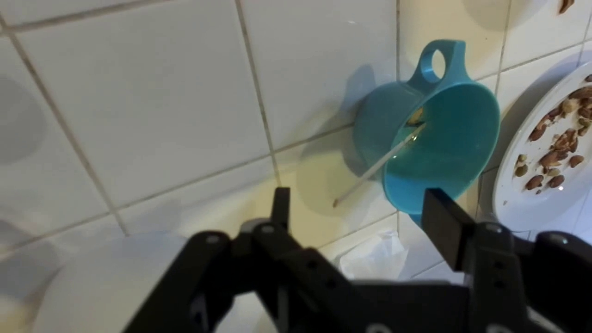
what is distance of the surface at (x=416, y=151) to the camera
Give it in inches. The camera is 11.3 in from the surface at (x=416, y=151).
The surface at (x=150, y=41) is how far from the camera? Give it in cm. Approximately 18.5 cm.
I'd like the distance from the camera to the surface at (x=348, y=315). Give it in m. It's about 0.074 m away.
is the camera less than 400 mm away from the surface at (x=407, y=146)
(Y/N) Y
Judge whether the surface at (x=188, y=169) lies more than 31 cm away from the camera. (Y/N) N
